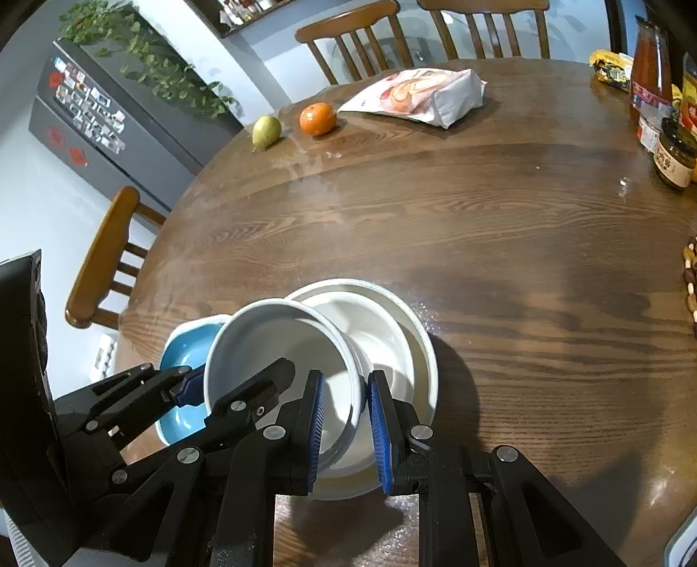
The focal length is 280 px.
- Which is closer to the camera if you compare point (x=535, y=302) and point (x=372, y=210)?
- Point (x=535, y=302)
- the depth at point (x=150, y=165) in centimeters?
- ~107.9 centimeters
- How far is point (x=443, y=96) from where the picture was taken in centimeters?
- ~27.3 centimeters
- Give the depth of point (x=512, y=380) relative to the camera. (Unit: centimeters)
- ~16.5 centimeters
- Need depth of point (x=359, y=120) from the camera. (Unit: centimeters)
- ~40.8 centimeters
